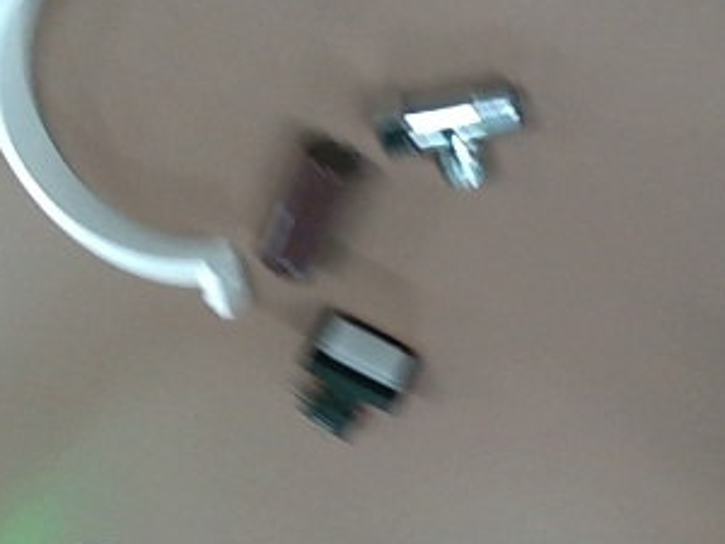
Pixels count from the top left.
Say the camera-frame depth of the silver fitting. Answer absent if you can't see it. roughly 37.4 cm
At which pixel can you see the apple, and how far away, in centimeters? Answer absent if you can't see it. absent
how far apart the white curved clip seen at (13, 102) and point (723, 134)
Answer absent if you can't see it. roughly 31.0 cm
